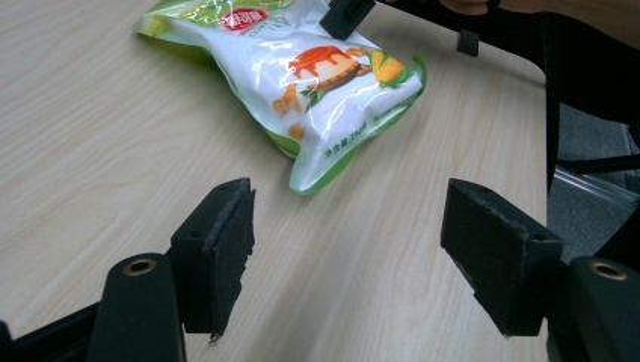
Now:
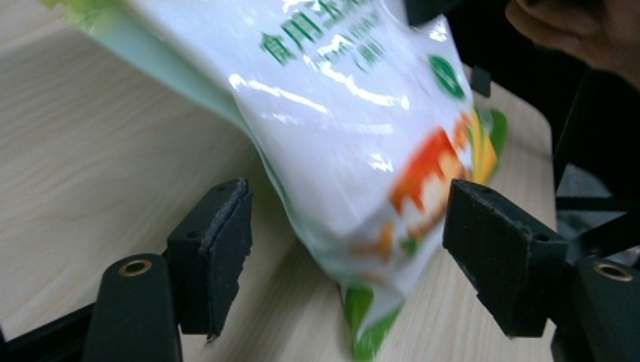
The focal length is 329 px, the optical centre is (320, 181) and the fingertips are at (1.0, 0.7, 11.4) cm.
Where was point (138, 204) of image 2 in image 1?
[163, 172]
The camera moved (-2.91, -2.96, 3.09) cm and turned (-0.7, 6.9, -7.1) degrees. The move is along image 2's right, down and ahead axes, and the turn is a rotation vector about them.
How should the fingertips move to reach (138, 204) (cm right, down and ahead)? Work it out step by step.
Match in image 1: (163, 172)
Lens distortion: small
With the camera's turn undone = (163, 172) rotated by (0.7, -6.9, 7.1) degrees = (114, 144)
Shift in y = 144 - 204 = -60 px
Pixels from centre = 144 - 181 = -37 px
Depth = (focal length * move down - pixels from centre * move ahead) / shift = (329 * (-2.96) - (-37) * 3.09) / (-60) = (-973.84 - (-114.33)) / (-60) = -859.51 / (-60) = 14.3 cm
Right of the camera = (x - centre x) * depth / focal length = (138 - 320) * 14.3 / 329 = -7.9 cm
Down from the camera = (y - centre y) * depth / focal length = (204 - 181) * 14.3 / 329 = 1.0 cm
Offset = (right, down, depth) - fingertips = (-7.9, 1.0, 14.3) - (1.0, 0.7, 11.4) = (-8.9, 0.3, 2.9) cm
Between the fingers? no
